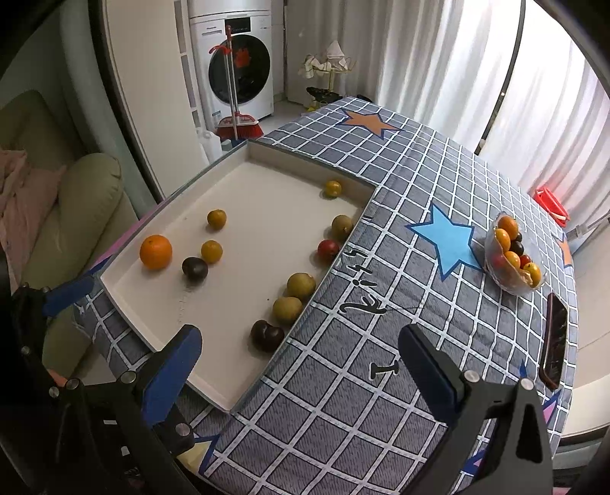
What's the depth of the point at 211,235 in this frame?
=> Roughly 0.260 m.
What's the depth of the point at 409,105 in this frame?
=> Roughly 1.174 m.
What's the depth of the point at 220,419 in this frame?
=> Roughly 0.160 m.
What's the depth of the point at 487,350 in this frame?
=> Roughly 0.192 m.
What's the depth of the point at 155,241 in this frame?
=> Roughly 0.215 m.
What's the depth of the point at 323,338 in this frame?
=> Roughly 0.204 m.
